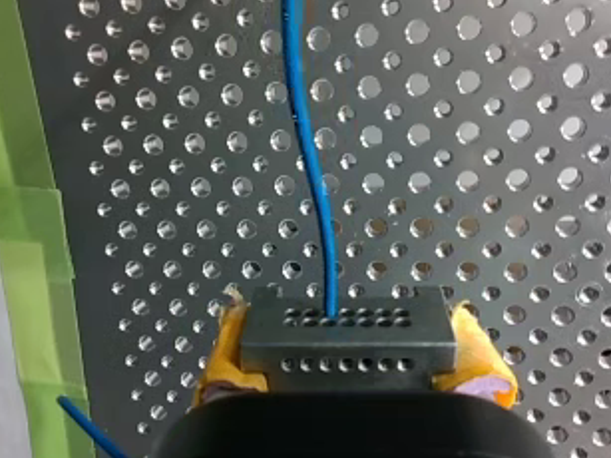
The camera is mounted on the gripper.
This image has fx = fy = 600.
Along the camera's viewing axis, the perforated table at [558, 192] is 24.2 cm out.
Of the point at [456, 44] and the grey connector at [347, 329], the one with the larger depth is the point at [456, 44].
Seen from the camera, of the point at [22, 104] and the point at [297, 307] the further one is the point at [22, 104].
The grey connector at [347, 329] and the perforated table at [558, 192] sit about 16.1 cm from each other.
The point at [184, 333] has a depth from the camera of 30.3 cm.
